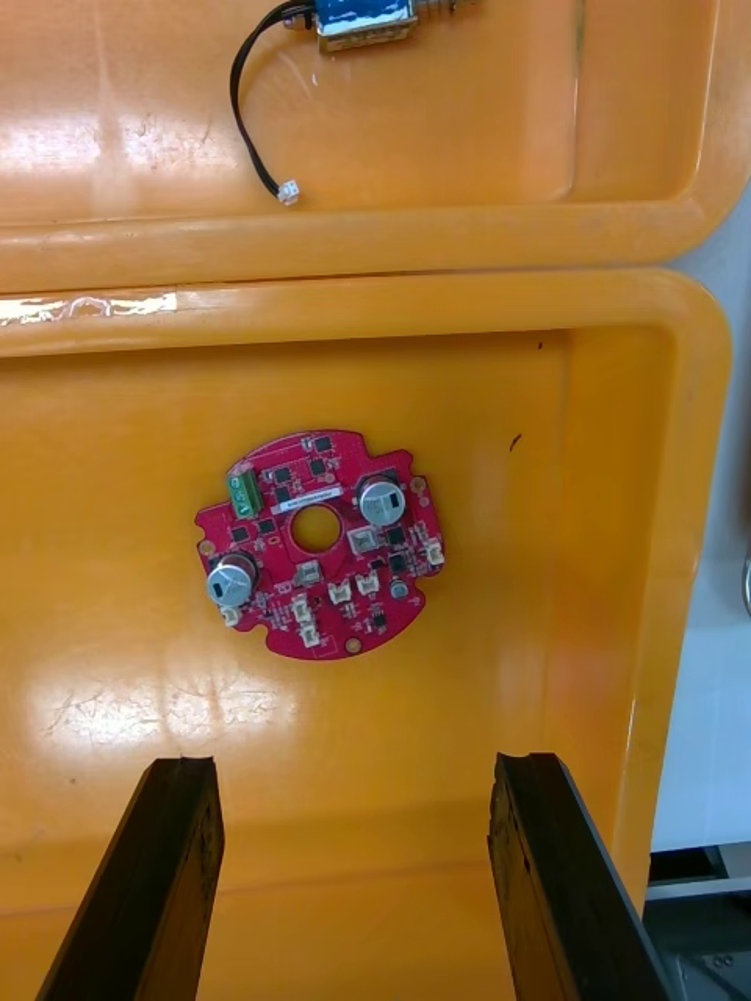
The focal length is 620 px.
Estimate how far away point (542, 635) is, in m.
0.270
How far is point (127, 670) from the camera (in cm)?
25.6
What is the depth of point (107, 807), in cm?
27.8
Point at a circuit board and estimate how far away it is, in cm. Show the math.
Location: (251, 557)
Endpoints: (207, 575), (436, 515)
Size in the image = √((436 − 207)² + (575 − 515)²) = 237 px
Physical size ≈ 8.9 cm
Distance from the camera = focal length × physical size / size in the image = 620 × 8.9 / 237 = 23.3 cm
